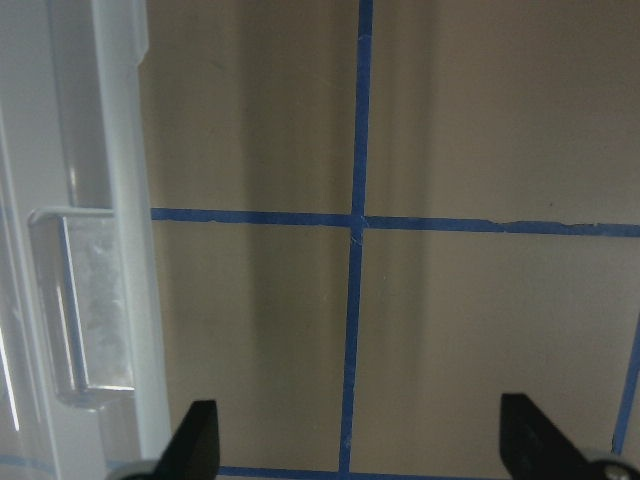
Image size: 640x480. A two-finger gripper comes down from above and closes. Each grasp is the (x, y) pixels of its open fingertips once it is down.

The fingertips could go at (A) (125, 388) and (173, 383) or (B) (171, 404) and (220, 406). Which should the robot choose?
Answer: A

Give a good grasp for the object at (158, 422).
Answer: [[123, 372], [172, 373]]

